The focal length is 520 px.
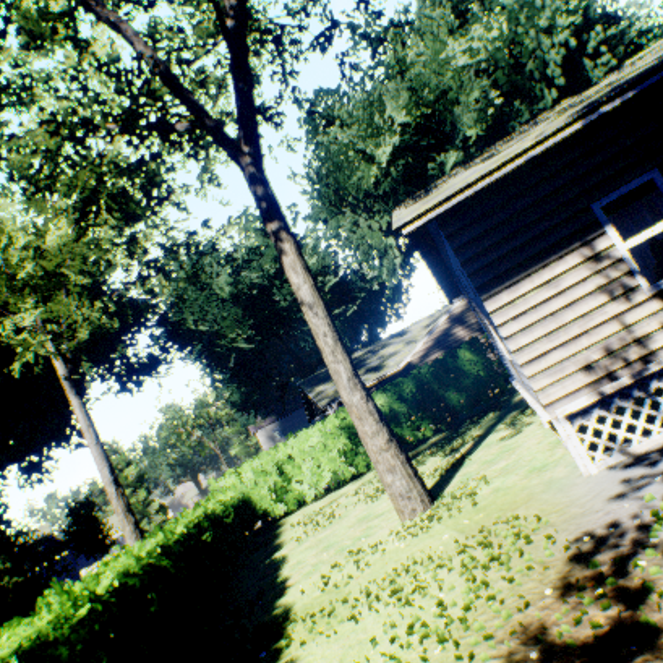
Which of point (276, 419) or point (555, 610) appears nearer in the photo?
point (555, 610)

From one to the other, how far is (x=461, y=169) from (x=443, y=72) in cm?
2176

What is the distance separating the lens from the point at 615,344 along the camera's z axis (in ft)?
24.9

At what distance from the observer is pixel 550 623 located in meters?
4.56

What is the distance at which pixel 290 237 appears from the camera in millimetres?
11939

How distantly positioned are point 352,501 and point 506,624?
496 inches

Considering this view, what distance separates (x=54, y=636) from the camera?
4.80 m

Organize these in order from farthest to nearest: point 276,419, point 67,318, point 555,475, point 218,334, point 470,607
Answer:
point 276,419 > point 218,334 > point 67,318 > point 555,475 > point 470,607

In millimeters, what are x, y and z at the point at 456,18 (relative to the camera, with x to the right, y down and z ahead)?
(8624, -21437, 35664)

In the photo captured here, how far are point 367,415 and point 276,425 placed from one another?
60865mm

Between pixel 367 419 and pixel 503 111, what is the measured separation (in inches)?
902

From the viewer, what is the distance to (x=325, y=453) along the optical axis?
22.2 meters

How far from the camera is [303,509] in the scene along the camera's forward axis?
21931 millimetres

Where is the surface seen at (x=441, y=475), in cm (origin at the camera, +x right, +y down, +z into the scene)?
(293, 382, 1351)

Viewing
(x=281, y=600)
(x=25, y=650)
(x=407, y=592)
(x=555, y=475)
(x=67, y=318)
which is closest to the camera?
(x=25, y=650)

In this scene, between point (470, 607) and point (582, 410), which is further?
point (582, 410)

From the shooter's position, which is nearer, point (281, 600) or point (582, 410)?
point (582, 410)

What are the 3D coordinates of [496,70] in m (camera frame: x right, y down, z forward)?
(8.95, -14.04, 27.87)

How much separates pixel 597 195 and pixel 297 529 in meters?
14.3

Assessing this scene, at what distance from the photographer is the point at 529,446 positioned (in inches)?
452

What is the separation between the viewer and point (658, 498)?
576cm

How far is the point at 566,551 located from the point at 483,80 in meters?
28.0

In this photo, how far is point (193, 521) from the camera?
1279 cm
